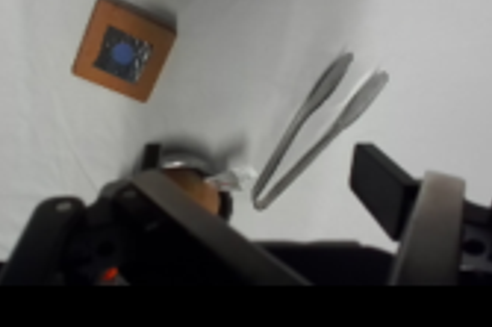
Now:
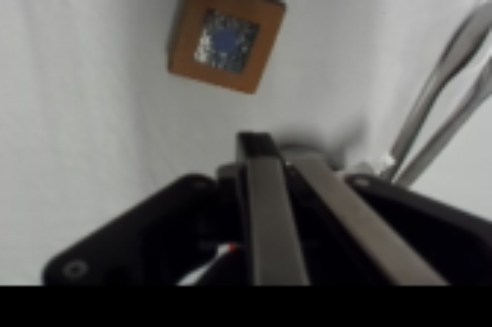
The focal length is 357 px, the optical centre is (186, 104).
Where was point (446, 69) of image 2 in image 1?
[311, 104]
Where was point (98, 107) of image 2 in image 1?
[11, 94]
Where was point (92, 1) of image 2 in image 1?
[13, 1]
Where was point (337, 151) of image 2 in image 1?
[220, 159]
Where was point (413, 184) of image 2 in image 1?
[279, 196]
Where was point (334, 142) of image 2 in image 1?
[218, 152]
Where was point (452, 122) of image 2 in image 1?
[316, 147]
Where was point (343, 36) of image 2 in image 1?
[230, 64]
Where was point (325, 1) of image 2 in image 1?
[217, 32]
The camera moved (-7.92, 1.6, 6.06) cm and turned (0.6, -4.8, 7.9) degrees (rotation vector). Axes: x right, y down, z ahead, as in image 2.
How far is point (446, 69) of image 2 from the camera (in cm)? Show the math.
Match in image 1: (311, 104)
Lens distortion: small
With the camera's turn undone = (311, 104) rotated by (-0.6, 4.8, -7.9) degrees = (345, 88)
Parallax in x = 345 - 446 = -101 px
Pixels from centre = 345 - 186 = 159 px
Depth = (focal length · move right - pixels from centre · move ahead) / parallax = (357 · (-7.92) - 159 · 6.06) / (-101) = (-2827.44 - 963.54) / (-101) = -3790.98 / (-101) = 37.5 cm
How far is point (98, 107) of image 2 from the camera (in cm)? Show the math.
Match in image 1: (11, 94)
Lens distortion: small
With the camera's turn undone = (11, 94) rotated by (-0.6, 4.8, -7.9) degrees = (47, 119)
Parallax in x = 47 - 98 = -51 px
Pixels from centre = 47 - 186 = -139 px
Depth = (focal length · move right - pixels from centre · move ahead) / parallax = (357 · (-7.92) - (-139) · 6.06) / (-51) = (-2827.44 - (-842.34)) / (-51) = -1985.1 / (-51) = 38.9 cm
